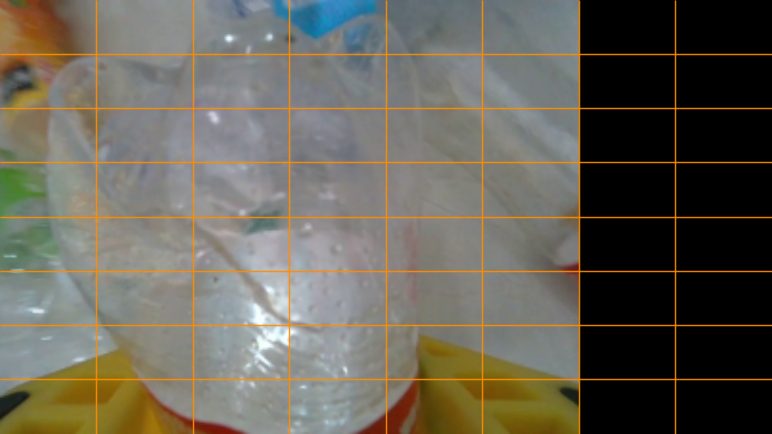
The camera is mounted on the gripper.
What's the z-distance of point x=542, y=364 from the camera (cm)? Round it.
approximately 18 cm
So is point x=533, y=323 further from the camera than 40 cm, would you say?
no
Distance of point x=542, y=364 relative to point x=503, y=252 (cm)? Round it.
approximately 6 cm
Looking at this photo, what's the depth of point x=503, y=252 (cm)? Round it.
approximately 19 cm
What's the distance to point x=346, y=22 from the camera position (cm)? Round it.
approximately 18 cm
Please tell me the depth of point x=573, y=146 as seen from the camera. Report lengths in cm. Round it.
approximately 18 cm
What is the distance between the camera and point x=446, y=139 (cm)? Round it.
approximately 20 cm
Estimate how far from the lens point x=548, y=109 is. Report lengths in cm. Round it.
approximately 18 cm
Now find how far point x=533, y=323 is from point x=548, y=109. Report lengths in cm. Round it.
approximately 11 cm
